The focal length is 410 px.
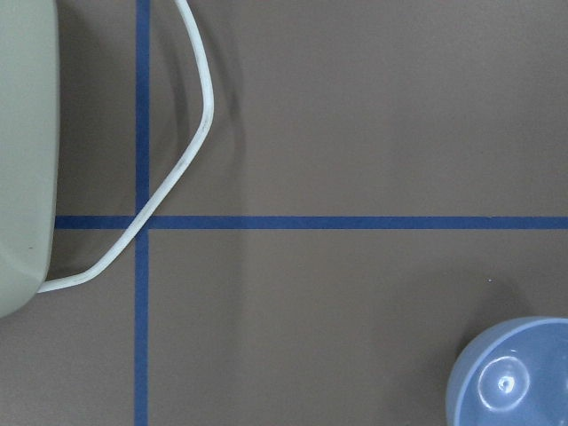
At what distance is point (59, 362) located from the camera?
1.017ft

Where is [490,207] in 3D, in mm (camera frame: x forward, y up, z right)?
(330, 6, 165)

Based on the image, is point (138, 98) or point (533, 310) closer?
point (138, 98)

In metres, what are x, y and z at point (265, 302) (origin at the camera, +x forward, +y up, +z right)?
(0.319, -0.068, -0.014)

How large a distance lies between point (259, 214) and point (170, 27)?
0.15 metres

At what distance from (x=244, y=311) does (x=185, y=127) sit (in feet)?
0.48

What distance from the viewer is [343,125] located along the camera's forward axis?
319 mm

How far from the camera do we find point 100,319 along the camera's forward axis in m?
0.31

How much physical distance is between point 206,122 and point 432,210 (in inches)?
7.34

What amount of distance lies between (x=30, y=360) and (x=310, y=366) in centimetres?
21.2

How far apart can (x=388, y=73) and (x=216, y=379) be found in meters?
0.27

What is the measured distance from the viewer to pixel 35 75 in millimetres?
256

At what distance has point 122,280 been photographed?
0.31 m

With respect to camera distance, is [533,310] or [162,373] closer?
[162,373]

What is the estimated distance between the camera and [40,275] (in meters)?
0.28

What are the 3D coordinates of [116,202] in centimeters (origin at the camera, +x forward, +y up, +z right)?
(30.9, 0.9, -12.5)

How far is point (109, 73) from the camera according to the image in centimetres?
30.6

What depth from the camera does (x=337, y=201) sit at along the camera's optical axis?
0.32 meters

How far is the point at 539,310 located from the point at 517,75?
0.19 metres

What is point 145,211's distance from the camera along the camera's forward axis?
0.29 m
